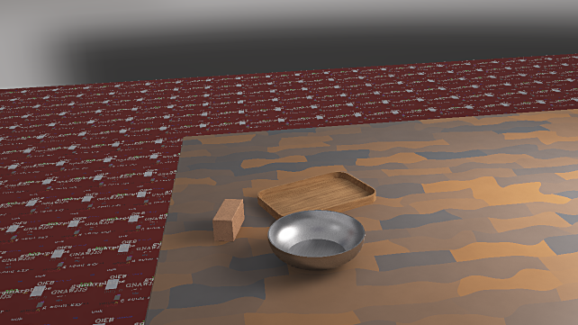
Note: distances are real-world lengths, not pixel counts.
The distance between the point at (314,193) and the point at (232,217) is 17 centimetres.
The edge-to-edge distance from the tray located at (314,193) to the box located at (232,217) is 4 centimetres.
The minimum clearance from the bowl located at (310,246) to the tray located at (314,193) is 3 centimetres.
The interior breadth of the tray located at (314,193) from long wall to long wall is 10 centimetres.
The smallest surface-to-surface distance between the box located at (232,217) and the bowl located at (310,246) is 6 centimetres.
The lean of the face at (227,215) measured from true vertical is 89°.
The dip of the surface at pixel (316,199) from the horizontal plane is 0°.
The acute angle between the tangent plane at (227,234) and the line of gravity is 0°.
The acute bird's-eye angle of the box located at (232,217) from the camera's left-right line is 81°.
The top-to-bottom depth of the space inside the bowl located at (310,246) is 3 centimetres.
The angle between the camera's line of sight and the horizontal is 22°.
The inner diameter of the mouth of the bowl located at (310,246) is 11 centimetres.
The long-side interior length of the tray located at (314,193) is 16 centimetres.
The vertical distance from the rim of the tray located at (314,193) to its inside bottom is 1 centimetre.
